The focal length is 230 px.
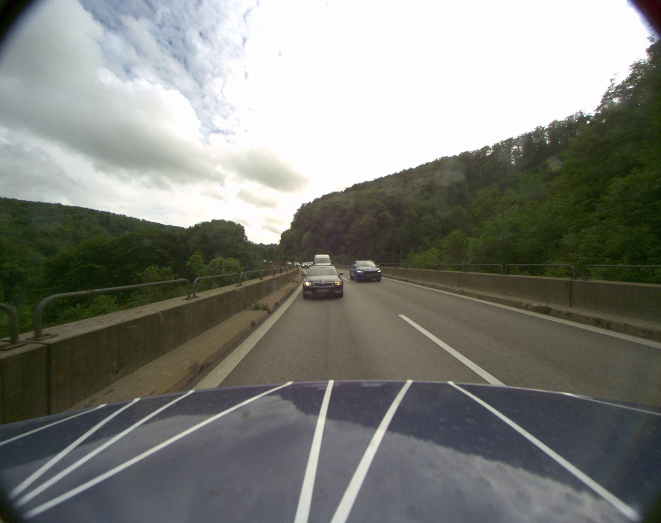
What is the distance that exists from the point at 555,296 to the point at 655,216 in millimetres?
10183

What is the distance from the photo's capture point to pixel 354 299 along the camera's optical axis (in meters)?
10.5

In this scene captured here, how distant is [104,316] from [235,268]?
35.5 metres

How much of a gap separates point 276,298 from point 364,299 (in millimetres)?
3821

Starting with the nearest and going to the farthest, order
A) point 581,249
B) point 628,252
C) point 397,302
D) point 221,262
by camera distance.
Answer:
point 397,302 < point 628,252 < point 581,249 < point 221,262

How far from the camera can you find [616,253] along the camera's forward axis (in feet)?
38.4

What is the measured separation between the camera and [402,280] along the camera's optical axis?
1746cm

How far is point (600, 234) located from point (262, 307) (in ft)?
65.9

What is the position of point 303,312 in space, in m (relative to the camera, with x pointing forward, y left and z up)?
(7.81, 0.94, -1.64)

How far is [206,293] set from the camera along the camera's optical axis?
5093 cm

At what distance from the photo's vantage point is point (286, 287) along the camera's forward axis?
14.1m

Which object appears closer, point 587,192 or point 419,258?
point 587,192

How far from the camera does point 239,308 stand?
6615 mm

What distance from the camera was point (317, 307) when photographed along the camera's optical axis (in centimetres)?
866

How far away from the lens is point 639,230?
10711 millimetres

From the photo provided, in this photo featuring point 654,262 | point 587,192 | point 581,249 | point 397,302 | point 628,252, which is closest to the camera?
point 397,302

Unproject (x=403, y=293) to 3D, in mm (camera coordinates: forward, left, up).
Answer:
(11840, -3660, -1484)

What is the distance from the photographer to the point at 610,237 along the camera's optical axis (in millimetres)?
12675

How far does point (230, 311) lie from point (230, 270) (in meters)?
50.3

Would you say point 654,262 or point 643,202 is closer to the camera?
point 654,262

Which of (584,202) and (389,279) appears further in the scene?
(584,202)

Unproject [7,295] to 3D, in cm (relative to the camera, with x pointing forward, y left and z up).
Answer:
(1282, 1792, -173)

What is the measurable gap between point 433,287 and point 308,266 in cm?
4707
